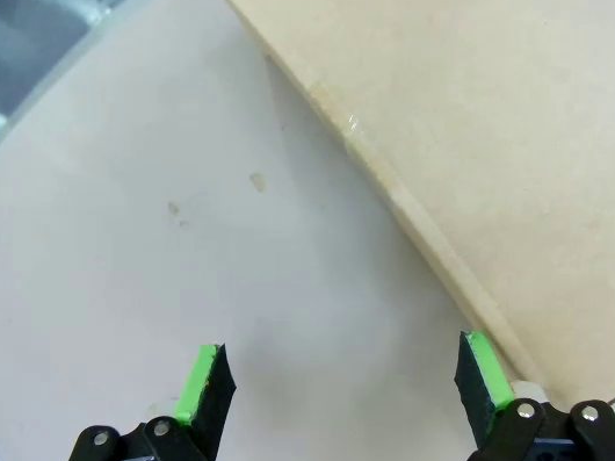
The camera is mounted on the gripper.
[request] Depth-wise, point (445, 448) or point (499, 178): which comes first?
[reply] Point (499, 178).
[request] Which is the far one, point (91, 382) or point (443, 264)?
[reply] Point (91, 382).
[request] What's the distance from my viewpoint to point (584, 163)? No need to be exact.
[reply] ~127 millimetres.
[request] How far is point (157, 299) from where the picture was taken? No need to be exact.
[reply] ~261 millimetres.
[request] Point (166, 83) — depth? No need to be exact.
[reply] ~276 millimetres.
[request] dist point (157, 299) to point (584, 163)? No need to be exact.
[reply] ~249 millimetres.
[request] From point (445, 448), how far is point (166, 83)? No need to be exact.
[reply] ~304 millimetres.
